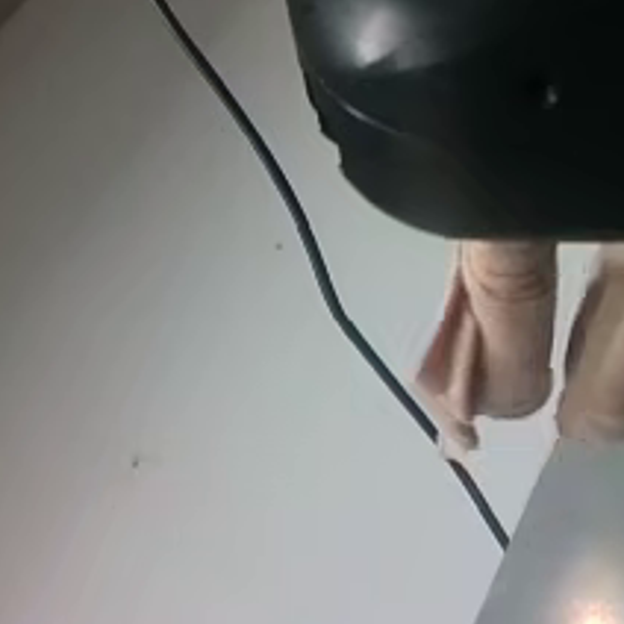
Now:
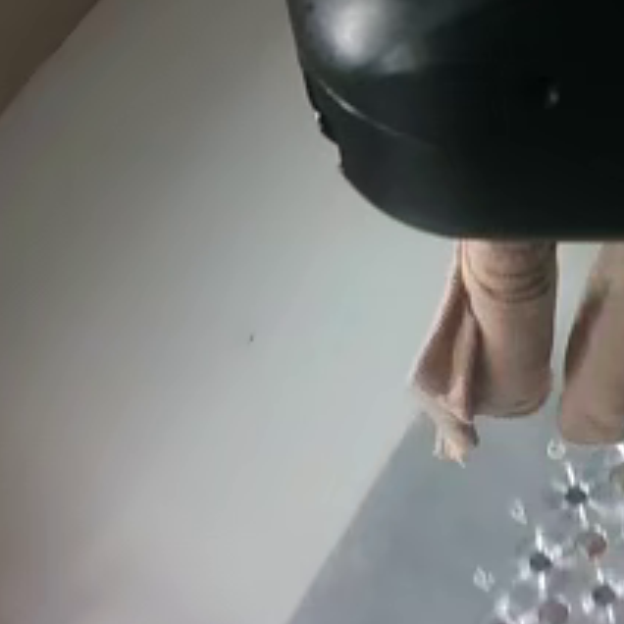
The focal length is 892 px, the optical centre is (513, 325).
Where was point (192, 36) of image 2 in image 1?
[53, 134]
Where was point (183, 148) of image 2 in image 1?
[49, 256]
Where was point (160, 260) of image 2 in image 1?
[28, 379]
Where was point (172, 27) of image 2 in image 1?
[29, 124]
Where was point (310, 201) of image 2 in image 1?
[193, 313]
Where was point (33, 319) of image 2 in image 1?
out of view
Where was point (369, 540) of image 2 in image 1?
out of view
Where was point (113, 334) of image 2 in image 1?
out of view
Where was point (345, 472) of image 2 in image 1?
[249, 606]
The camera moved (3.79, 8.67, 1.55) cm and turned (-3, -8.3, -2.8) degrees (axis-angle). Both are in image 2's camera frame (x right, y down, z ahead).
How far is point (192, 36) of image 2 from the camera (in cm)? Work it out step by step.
Same point in image 1: (53, 134)
Lens distortion: small
Without the rotation = (53, 134) rotated by (3, 8.3, 2.8) degrees = (212, 79)
Parallax in y = 79 - 36 = 43 px
Pixels from centre = 79 - 325 = -246 px
Depth = (focal length · move down - pixels from centre · move ahead) / parallax = (892 · 8.67 - (-246) · 1.55) / 43 = (7733.64 - (-381.3)) / 43 = 8114.94 / 43 = 188.7 cm
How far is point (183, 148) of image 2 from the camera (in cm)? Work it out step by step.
Same point in image 1: (49, 256)
Lens distortion: small
Without the rotation = (49, 256) rotated by (3, 8.3, 2.8) degrees = (205, 196)
Parallax in y = 196 - 148 = 48 px
Pixels from centre = 196 - 325 = -129 px
Depth = (focal length · move down - pixels from centre · move ahead) / parallax = (892 · 8.67 - (-129) · 1.55) / 48 = (7733.64 - (-199.95)) / 48 = 7933.59 / 48 = 165.3 cm
